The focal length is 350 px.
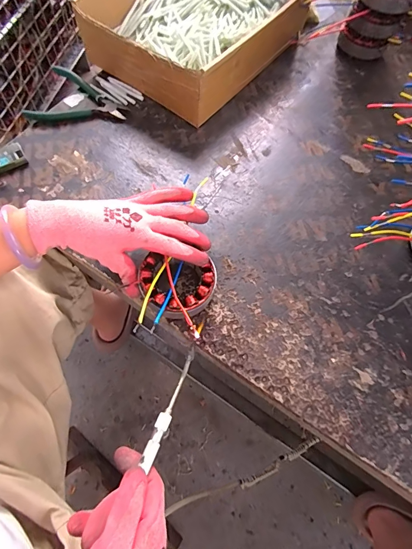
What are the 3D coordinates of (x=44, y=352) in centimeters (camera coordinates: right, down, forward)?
(-20.0, 9.6, 43.1)

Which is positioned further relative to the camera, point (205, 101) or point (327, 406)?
point (205, 101)

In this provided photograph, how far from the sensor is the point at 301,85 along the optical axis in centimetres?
59.0

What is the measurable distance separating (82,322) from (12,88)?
2.800 ft

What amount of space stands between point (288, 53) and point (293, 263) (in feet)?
1.377

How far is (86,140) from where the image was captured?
1.685 ft

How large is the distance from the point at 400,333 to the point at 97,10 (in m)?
0.641

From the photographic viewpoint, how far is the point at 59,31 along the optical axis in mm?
1133

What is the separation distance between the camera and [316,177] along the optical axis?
0.506 meters

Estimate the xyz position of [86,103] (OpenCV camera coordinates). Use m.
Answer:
(-0.185, -0.264, 0.539)

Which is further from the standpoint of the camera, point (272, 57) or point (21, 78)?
point (21, 78)

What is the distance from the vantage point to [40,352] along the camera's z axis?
0.426 metres

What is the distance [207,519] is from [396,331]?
65.5 cm

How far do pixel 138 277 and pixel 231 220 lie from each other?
15.7 cm

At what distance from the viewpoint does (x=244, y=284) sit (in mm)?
432

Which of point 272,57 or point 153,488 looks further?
point 272,57

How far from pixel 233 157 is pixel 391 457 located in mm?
419

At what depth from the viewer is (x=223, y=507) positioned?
2.606ft

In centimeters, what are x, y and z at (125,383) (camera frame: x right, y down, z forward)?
(-21.1, 28.5, 91.4)

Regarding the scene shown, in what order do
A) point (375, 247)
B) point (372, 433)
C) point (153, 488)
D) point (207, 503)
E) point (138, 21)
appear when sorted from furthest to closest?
point (207, 503), point (138, 21), point (375, 247), point (372, 433), point (153, 488)

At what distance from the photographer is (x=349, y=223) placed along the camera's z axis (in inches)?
18.78

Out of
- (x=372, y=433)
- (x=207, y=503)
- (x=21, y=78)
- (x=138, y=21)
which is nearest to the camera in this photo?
(x=372, y=433)

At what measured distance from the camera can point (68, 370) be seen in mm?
917
